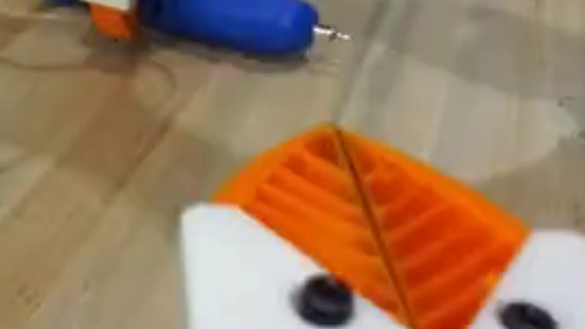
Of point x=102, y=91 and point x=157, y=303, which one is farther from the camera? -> point x=102, y=91
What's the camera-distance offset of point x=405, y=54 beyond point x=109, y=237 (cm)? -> around 18.2 cm
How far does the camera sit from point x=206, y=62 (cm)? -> around 53.6 cm
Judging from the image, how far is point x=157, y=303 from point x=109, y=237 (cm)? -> around 4.8 cm
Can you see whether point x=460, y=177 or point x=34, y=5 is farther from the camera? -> point x=34, y=5
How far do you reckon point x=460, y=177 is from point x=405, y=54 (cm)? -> around 13.3 cm
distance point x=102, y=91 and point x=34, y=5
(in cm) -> around 12.7 cm
